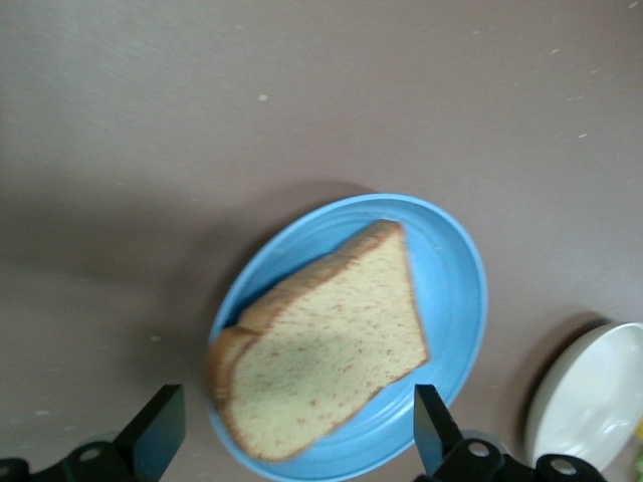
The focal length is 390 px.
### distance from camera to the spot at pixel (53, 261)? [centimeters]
approximately 18.6 centimetres

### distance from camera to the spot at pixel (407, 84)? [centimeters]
approximately 24.2 centimetres

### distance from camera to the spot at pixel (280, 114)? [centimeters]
approximately 21.4 centimetres

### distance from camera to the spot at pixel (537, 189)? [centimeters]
approximately 31.9 centimetres

